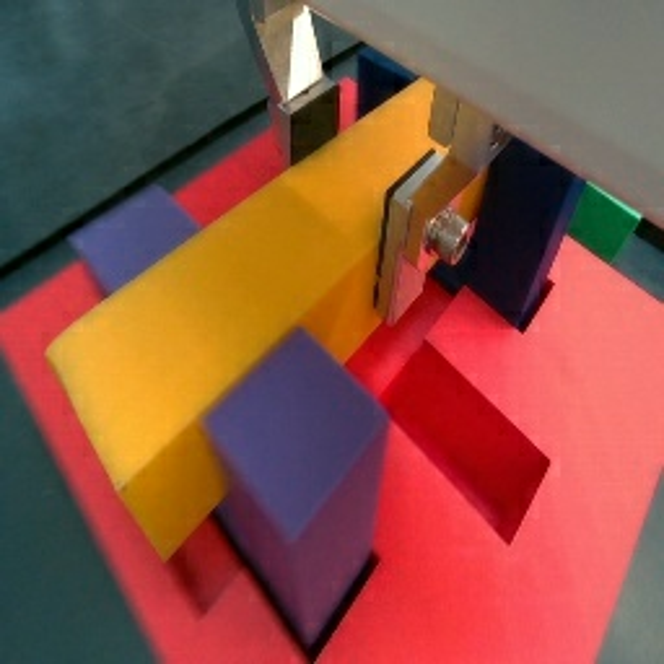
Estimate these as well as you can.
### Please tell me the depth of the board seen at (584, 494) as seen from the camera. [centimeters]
about 15.0cm

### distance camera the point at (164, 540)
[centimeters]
about 9.8cm

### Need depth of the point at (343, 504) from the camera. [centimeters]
about 9.0cm

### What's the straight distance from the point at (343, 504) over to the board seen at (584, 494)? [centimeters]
about 11.2cm

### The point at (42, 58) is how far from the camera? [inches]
about 10.1in

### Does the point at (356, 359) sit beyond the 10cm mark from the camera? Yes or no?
yes

